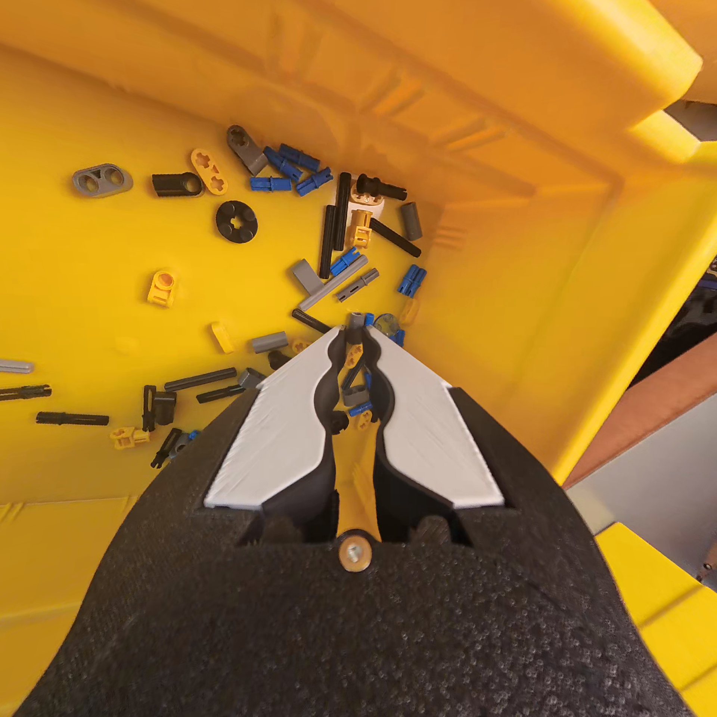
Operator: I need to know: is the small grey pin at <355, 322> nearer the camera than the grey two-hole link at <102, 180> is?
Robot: nope
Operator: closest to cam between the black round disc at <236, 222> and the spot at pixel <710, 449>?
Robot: black round disc at <236, 222>
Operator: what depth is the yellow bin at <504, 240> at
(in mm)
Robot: 116
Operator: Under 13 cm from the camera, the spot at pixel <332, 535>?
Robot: nope
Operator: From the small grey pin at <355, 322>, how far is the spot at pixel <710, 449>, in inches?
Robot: 12.0
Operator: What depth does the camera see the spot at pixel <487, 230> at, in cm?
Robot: 12.4
